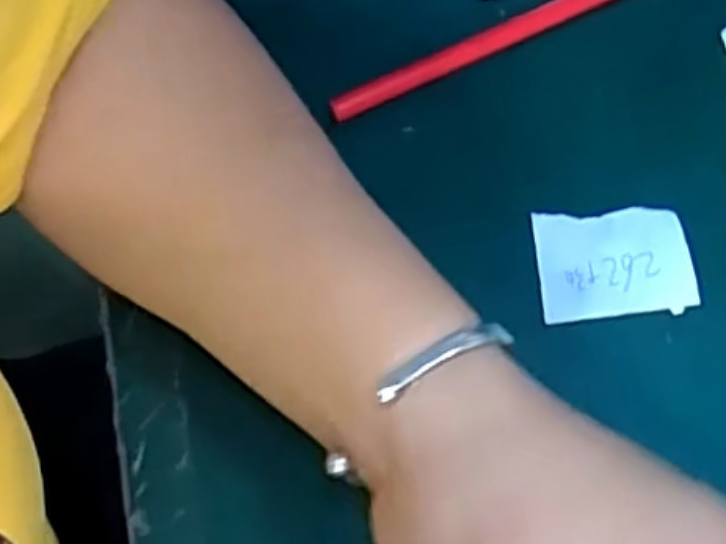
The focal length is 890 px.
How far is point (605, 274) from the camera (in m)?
0.30
